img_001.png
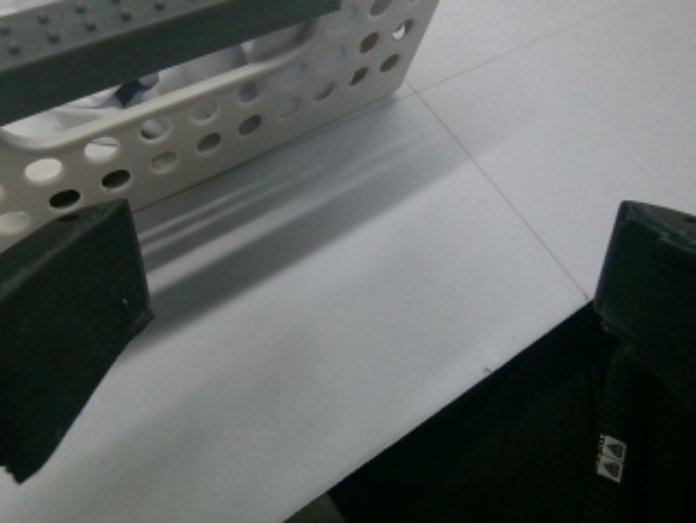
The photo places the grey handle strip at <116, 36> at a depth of 81 millimeters.
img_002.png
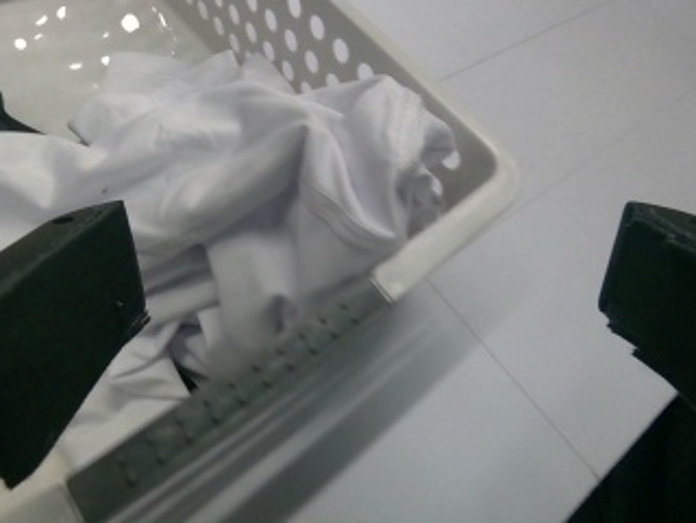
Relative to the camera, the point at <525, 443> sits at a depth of 191 millimeters.
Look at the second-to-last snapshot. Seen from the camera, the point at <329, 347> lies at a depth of 150 millimeters.
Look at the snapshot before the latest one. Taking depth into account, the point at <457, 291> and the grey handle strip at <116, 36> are 126 millimeters apart.
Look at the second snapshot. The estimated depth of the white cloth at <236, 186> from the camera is 138 millimeters.
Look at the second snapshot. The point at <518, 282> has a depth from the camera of 227 millimeters.
